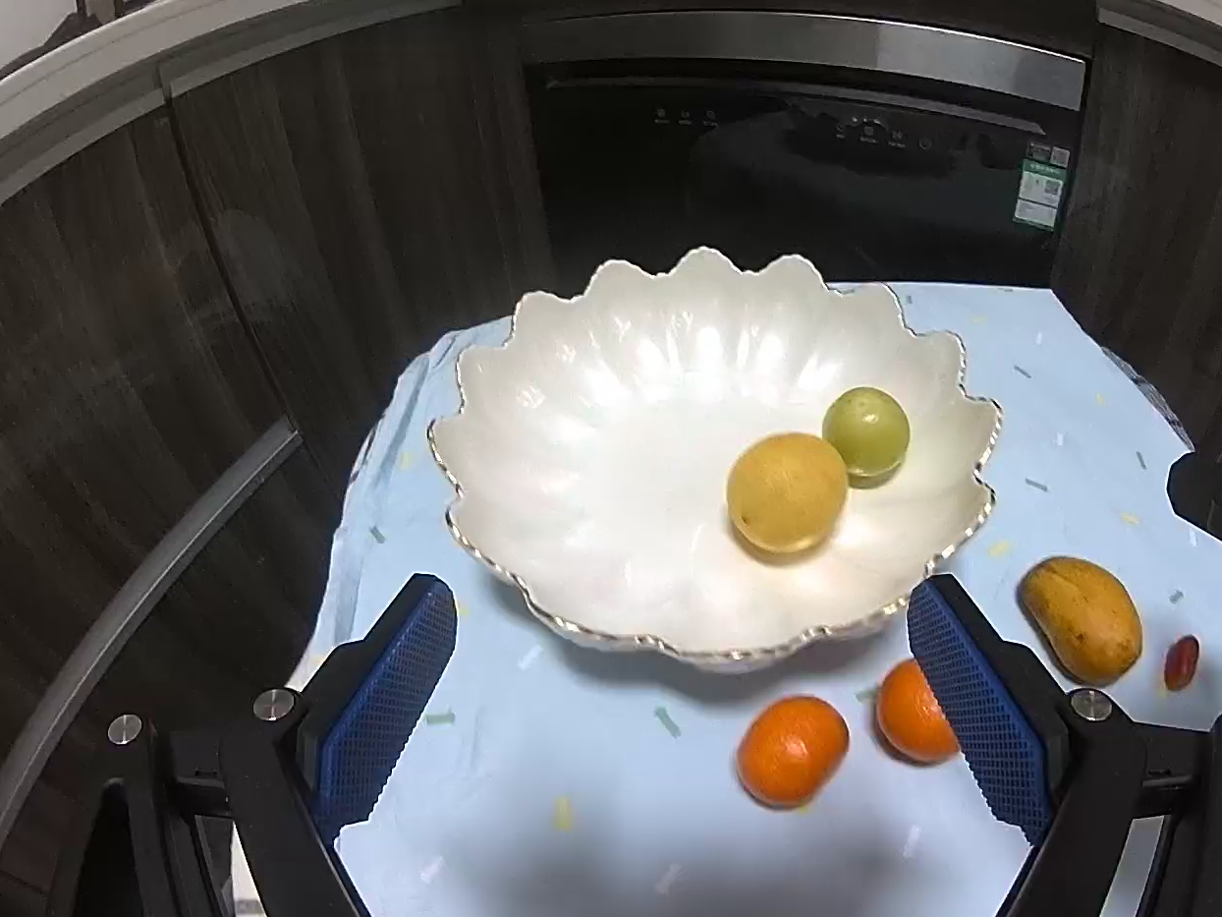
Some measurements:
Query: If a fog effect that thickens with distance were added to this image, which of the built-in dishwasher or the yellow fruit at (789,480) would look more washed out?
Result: the built-in dishwasher
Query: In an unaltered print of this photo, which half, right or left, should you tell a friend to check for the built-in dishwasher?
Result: right
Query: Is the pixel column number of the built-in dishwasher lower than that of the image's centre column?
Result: no
